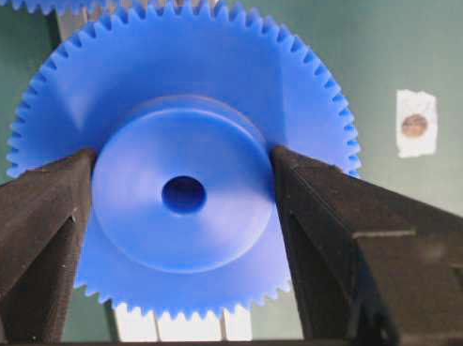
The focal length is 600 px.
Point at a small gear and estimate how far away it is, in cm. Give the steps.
Pixel: (183, 94)
Endpoints: (104, 16), (275, 295)
Size in pixels = sqrt((275 - 104)^2 + (295 - 16)^2) = 327 px
Real size ≈ 9.1 cm
Depth = focal length * real size / size in pixels = 600 * 9.1 / 327 = 16.7 cm
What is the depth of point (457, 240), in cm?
9.1
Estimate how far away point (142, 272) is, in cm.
16.8
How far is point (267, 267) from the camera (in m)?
0.167
